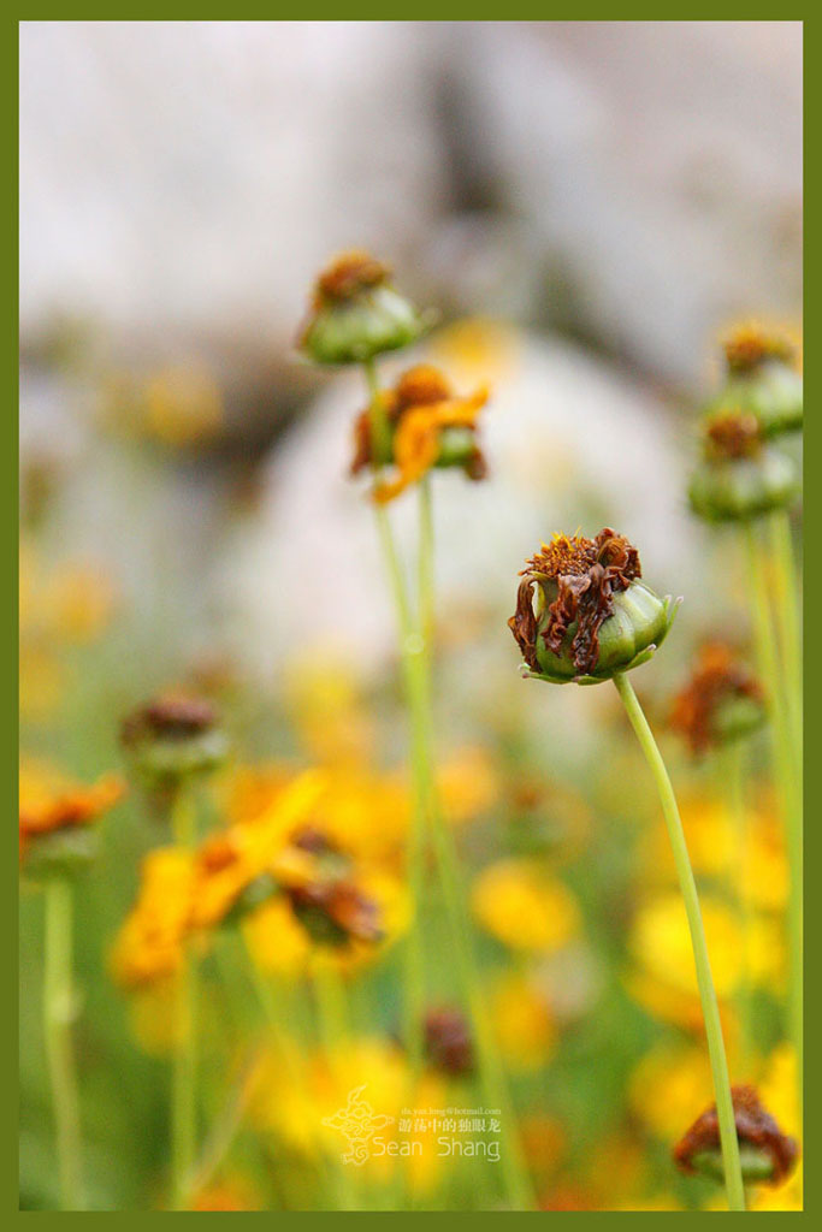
What's the biggest dimension of the brown flower center at (574,593)?
0.014 meters
Tell me how wide the green seed pod at (587,611) is.
0.013 meters
Who's farther from the camera here, the green seed pod at (587,611) or the green stem at (439,836)?
(A) the green stem (B) the green seed pod
(A)
Width of the orange flower at (423,430) please.
0.019 meters
